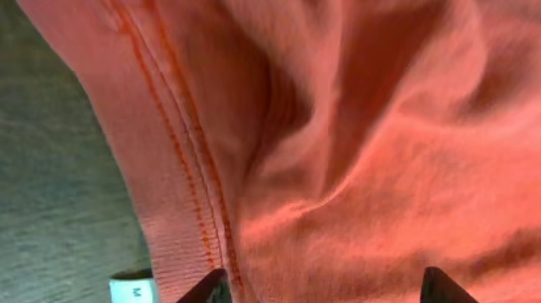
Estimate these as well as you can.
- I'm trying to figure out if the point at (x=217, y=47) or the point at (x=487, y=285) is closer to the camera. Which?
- The point at (x=217, y=47)
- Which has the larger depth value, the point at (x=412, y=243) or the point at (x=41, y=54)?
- The point at (x=412, y=243)
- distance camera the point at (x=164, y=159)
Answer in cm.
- 11.2 centimetres
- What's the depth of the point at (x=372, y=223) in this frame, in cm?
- 12.0 centimetres
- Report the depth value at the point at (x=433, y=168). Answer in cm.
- 11.8 centimetres
